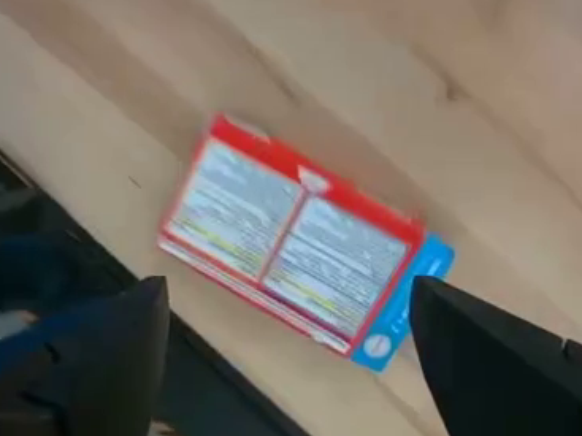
In this image, how far are the gripper's fingertips from the small box at pixel (275,227)?
=> The small box at pixel (275,227) is 14.1 cm away.
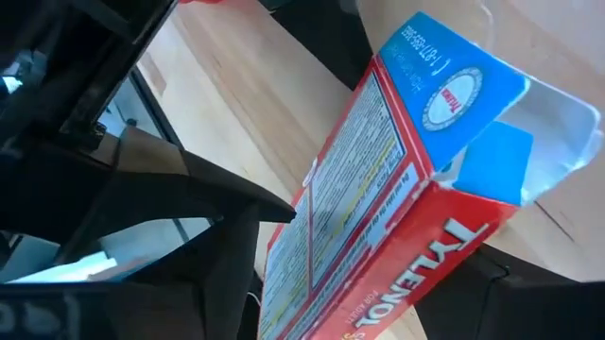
In this image, how far are the gripper's fingertips from the box at pixel (458,137)?
=> The box at pixel (458,137) is 5.9 cm away.
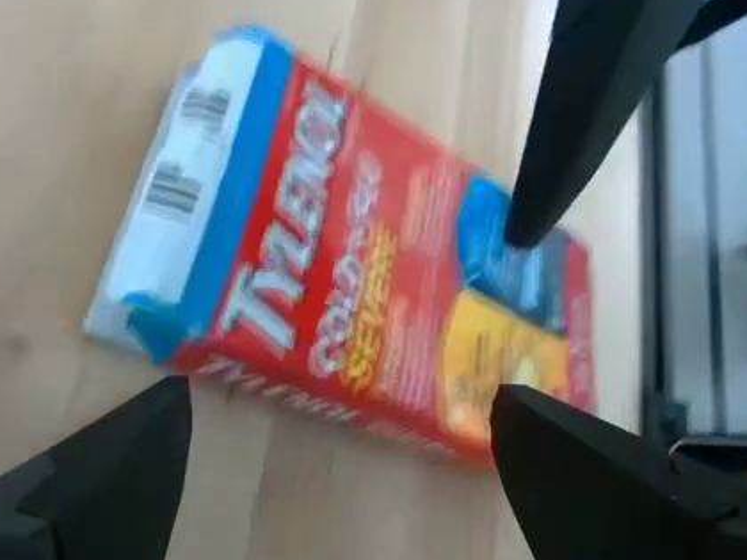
In this image, how far are the gripper's fingertips from the box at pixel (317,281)?
=> The box is 3.0 cm away.
